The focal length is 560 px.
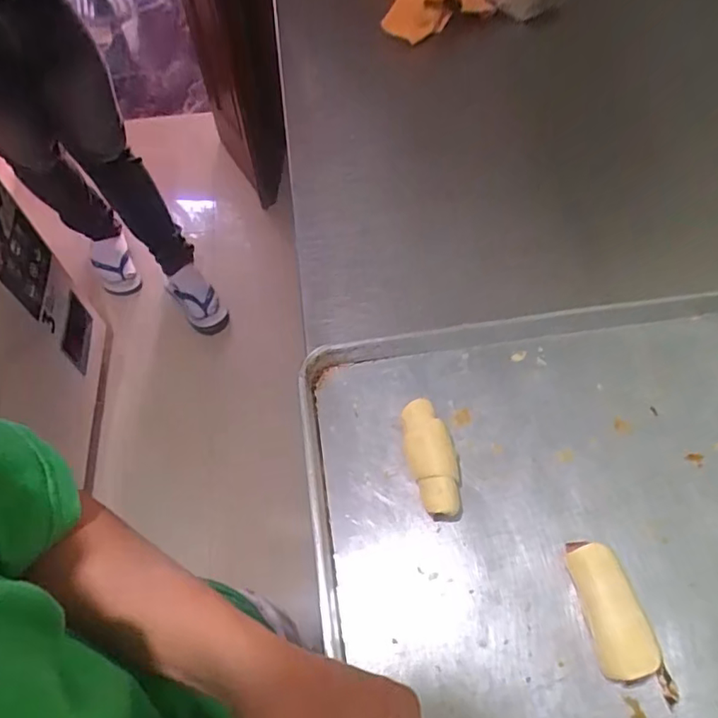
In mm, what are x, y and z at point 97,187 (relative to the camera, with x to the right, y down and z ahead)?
(-831, -544, 1792)

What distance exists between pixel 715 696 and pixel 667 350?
0.304 meters

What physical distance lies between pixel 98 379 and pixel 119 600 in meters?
1.382

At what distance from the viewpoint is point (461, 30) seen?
3.074 feet

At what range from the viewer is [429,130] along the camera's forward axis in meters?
1.045

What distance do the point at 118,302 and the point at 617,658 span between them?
6.077 ft

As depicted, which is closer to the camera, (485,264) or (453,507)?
(453,507)

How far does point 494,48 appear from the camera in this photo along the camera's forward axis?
0.972 metres

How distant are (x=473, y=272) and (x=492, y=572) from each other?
41.1 centimetres

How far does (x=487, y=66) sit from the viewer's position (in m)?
0.993

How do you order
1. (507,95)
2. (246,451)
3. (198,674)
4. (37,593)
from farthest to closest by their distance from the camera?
1. (246,451)
2. (507,95)
3. (198,674)
4. (37,593)

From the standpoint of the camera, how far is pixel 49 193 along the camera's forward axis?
1.694m

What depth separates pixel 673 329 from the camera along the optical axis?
58.4 cm

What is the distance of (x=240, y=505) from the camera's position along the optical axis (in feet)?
6.469

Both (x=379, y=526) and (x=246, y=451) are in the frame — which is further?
(x=246, y=451)

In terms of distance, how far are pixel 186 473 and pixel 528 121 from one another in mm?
1569

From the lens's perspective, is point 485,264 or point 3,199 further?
point 3,199

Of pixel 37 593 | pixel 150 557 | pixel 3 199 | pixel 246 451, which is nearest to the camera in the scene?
pixel 37 593

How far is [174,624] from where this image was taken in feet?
1.025

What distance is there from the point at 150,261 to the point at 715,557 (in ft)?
5.790

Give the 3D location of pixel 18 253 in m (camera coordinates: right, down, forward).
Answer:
(-0.765, -0.237, 1.266)

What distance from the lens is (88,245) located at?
1.885 m

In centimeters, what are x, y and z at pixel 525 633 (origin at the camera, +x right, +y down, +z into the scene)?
(13.4, 22.0, 45.3)
